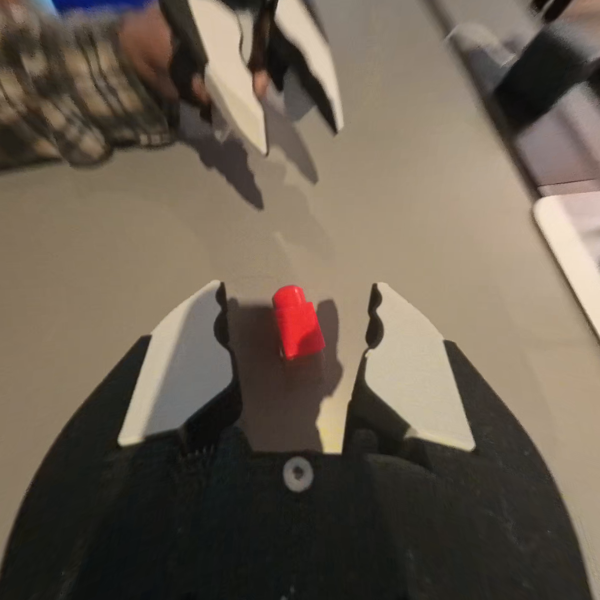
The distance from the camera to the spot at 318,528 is 4 centimetres.
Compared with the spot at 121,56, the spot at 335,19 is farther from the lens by 16 centimetres.
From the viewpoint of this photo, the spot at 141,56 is 20 centimetres away.
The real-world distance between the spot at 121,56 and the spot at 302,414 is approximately 33 centimetres.
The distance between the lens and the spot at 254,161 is 28 centimetres.
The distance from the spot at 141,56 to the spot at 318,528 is 31 centimetres.
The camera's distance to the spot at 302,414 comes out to 21 centimetres.
